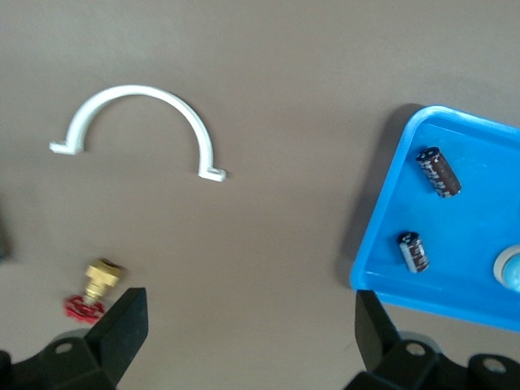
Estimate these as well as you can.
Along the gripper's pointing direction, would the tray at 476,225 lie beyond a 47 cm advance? no
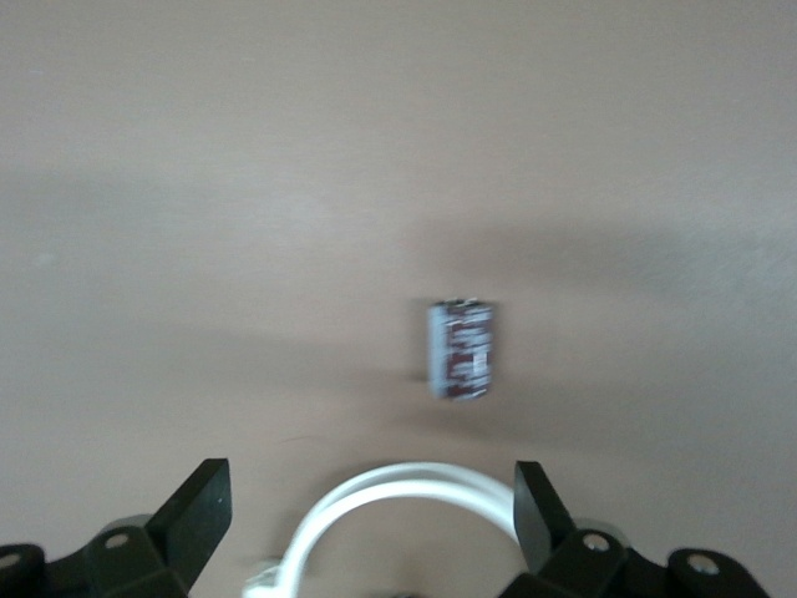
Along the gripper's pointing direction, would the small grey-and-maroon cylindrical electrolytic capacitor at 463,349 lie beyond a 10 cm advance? no
